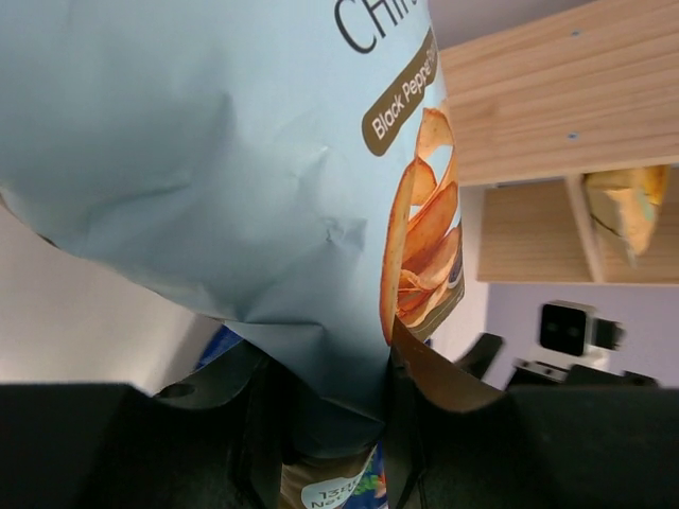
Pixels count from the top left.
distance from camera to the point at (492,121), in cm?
45.9 centimetres

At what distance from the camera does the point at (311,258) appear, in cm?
8.0 centimetres

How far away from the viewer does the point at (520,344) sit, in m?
0.870 metres

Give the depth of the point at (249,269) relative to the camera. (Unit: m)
0.078 metres

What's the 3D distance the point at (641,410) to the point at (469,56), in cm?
55.8 centimetres

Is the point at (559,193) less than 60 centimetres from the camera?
no

